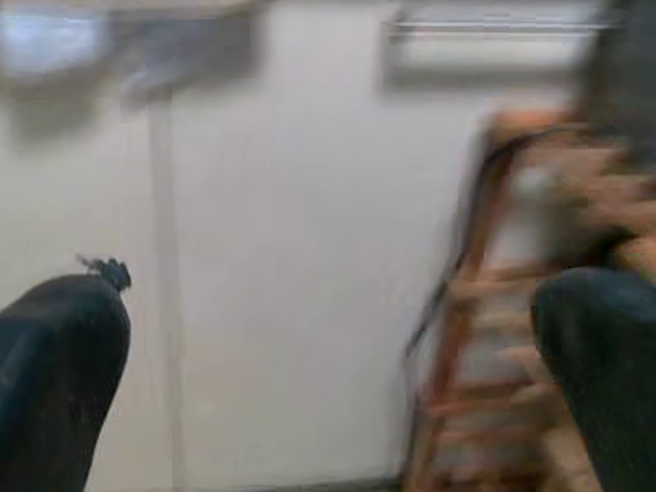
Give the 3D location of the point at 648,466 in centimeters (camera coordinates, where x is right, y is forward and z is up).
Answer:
(3.6, 7.8, -2.5)

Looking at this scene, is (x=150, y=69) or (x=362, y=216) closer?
(x=150, y=69)

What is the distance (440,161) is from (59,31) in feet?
1.131

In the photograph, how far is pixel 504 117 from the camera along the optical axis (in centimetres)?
59.7

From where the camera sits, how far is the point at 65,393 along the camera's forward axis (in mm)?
76

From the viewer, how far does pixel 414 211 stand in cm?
64.7

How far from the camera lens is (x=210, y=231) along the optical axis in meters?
0.626

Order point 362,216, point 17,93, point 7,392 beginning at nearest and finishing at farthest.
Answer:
point 7,392, point 17,93, point 362,216

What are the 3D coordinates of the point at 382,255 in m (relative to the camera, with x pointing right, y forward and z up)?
(0.053, 0.673, -0.010)

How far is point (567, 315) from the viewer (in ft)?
0.318

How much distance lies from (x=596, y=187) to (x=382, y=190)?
0.198 meters

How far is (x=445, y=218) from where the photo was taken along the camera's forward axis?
653 mm

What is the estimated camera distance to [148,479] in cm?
81.6

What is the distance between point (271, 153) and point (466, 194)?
0.622ft

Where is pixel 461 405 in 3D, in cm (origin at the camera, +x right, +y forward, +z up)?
(15.0, 76.8, -18.0)

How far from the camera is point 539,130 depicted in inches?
21.86

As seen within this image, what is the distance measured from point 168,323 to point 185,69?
277mm

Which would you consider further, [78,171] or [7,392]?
[78,171]

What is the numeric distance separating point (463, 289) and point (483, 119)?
173mm

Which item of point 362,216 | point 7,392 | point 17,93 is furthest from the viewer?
point 362,216

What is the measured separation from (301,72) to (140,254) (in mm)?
232

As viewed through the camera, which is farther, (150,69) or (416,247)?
(416,247)

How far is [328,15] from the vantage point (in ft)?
1.730
